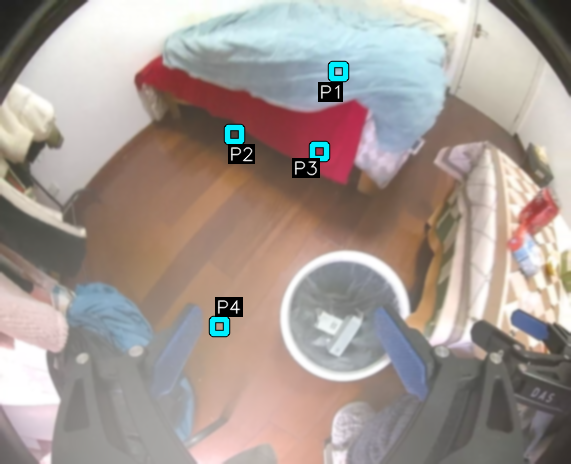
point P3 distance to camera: 70.0 cm
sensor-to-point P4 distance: 63.3 cm
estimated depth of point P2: 106.0 cm
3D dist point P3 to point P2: 59.9 cm
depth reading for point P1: 39.6 cm
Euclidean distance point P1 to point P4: 79.0 cm
